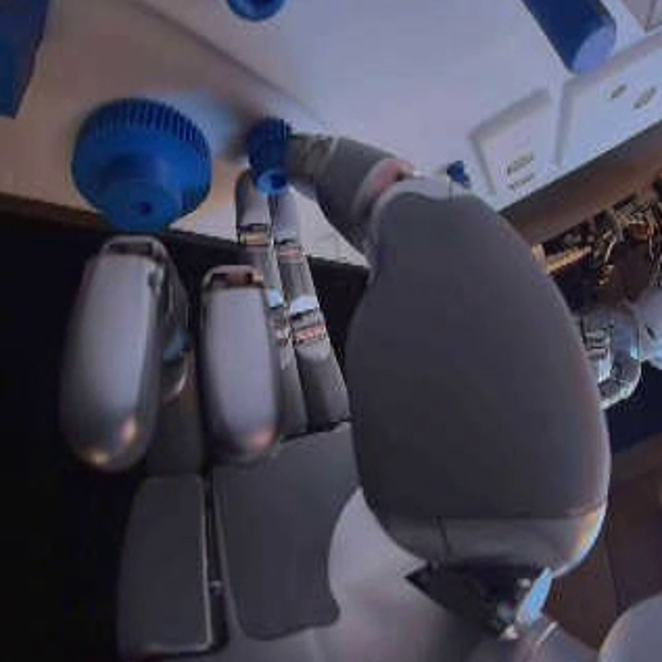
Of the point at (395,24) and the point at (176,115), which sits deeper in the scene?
The point at (176,115)
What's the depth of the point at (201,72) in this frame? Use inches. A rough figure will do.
3 inches
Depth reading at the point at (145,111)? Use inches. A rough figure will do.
3 inches
